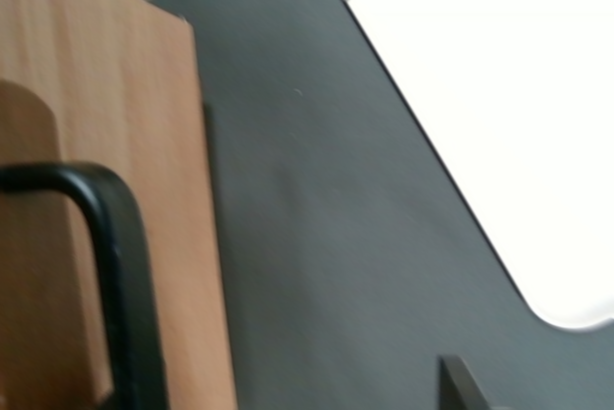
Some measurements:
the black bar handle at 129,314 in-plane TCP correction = Left by 3.4 centimeters and up by 3.5 centimeters.
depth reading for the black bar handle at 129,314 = 10.3 centimeters.
